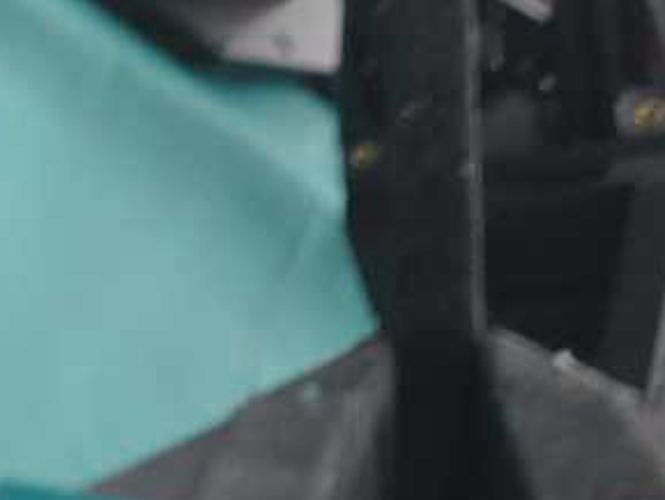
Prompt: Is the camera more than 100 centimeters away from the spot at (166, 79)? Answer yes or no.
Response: No

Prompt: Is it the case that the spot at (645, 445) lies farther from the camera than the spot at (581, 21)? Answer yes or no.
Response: No

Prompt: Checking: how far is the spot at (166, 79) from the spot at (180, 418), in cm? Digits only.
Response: 16.0

